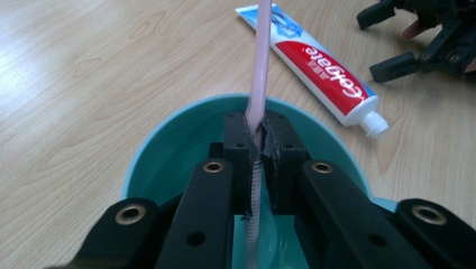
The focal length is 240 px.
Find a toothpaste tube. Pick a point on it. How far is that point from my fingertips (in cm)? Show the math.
Where the fingertips would meet: at (260, 148), depth ≈ 11.2 cm
Toothpaste tube: at (347, 98), depth ≈ 20.9 cm
Ahead = object depth − fingertip depth = 20.9 − 11.2 = 9.7 cm
Right of the fingertips ≈ 8.5 cm
Down from the fingertips ≈ -3.8 cm
Total distance = √(ahead² + right² + down²) = √(9.7² + 8.5² + (-3.8)²) = 13.4 cm
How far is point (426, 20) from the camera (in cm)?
28.4
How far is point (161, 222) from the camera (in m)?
0.06
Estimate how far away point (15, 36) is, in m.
0.24
